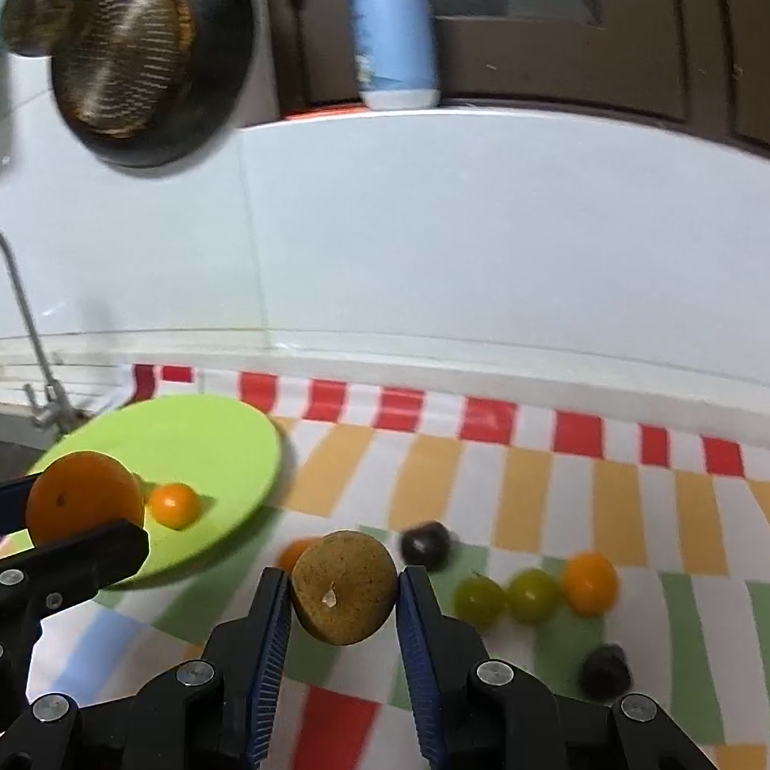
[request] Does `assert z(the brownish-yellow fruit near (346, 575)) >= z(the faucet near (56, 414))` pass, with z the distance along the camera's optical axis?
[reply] no
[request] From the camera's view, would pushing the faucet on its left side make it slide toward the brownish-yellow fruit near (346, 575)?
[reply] yes
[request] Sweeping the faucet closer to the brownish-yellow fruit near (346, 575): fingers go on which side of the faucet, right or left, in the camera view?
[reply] left
